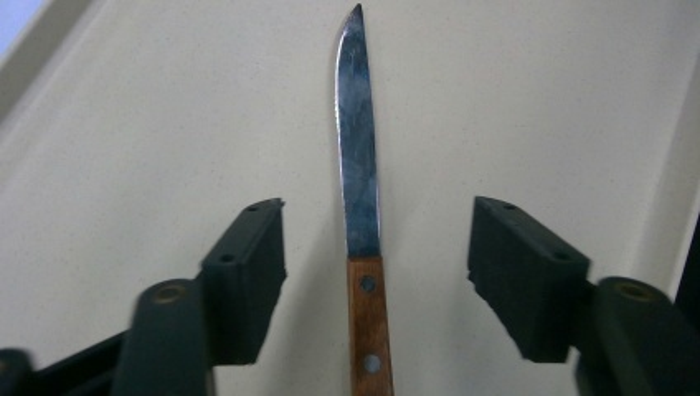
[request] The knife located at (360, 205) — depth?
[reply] ~147 mm
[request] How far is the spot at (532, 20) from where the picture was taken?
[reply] ~170 mm
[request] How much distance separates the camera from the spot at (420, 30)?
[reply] ~166 mm
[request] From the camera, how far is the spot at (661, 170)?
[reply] ~160 mm
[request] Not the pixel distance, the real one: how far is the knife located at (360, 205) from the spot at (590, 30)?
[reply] ~141 mm
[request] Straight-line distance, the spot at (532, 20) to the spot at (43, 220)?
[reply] ~232 mm
